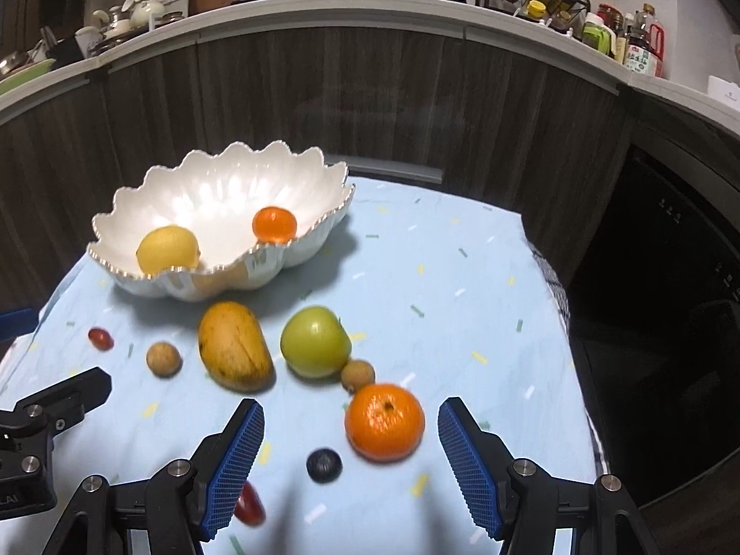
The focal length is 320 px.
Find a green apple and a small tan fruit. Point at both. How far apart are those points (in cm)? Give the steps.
Green apple: at (315, 343), depth ≈ 20.0 cm
Small tan fruit: at (359, 374), depth ≈ 21.0 cm
Gap across the image ≈ 3.5 cm
Depth gap = 21.0 - 20.0 = 1.0 cm
Distance = sqrt(gap across the image^2 + depth gap^2) = sqrt(3.5^2 + 1.0^2) = 3.6 cm
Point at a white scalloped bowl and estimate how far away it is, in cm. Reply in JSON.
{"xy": [213, 197], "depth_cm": 38.2}
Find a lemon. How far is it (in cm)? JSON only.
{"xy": [169, 246], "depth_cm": 24.1}
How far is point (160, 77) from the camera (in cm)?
53.8
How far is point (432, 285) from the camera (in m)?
0.296
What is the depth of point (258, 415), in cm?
11.0
